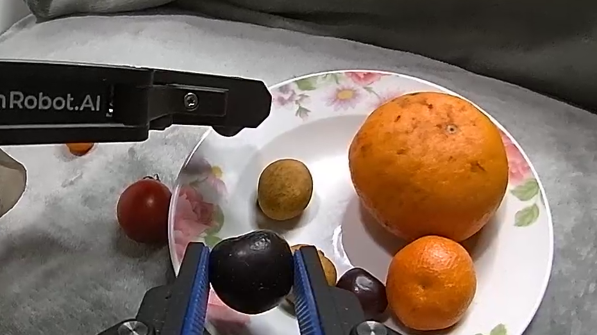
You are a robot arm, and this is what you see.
Which way should the red tomato @ x=144, y=210 slide to get farther from the centre of the photo, left or right?
Left

Compared with the red tomato @ x=144, y=210, does the small mandarin @ x=431, y=283 need the focus ring turned more toward minimum focus?
Yes

If the image's left-right axis were reversed, which side of the red tomato @ x=144, y=210 would the yellow-brown fruit @ x=285, y=190 be on: left or right?
Left

If a waterline drawn on the image rose steadily from its bottom edge, which of the dark plum or the yellow-brown fruit @ x=285, y=190 would it reach last?
The yellow-brown fruit

Sweeping the small mandarin @ x=431, y=283 closer to the dark plum: fingers go on which side of the small mandarin @ x=431, y=283, right or left, in the camera view?
Right

